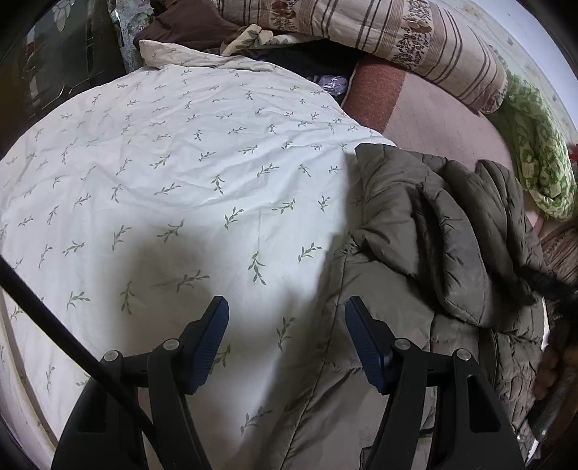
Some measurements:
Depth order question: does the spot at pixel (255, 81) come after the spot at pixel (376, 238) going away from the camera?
yes

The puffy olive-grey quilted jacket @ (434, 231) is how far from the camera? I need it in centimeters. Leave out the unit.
16.5

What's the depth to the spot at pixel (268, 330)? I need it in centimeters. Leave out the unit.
14.9

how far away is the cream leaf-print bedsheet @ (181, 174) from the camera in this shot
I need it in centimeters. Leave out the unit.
20.2

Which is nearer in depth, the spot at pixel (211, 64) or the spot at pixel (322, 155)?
spot at pixel (322, 155)

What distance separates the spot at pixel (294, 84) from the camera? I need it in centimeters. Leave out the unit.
37.7

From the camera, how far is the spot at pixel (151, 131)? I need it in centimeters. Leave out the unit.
23.3

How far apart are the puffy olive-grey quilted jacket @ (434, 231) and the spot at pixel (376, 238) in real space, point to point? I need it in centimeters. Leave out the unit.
5.6

